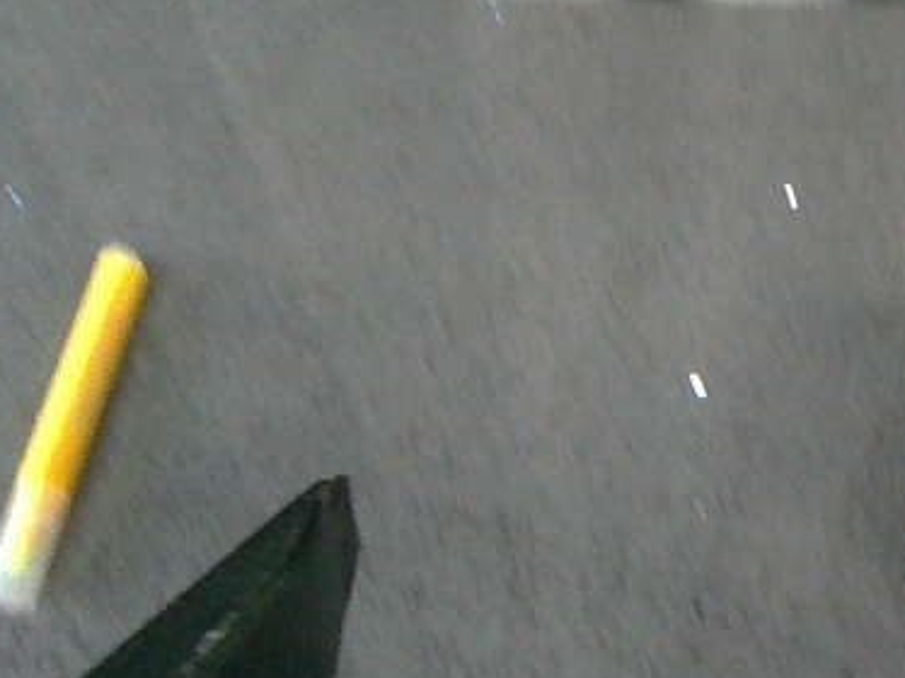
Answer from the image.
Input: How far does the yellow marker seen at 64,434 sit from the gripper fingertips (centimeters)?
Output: I'd put it at 27.5cm.
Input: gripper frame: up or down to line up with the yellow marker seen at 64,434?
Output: It's down in the gripper's frame.
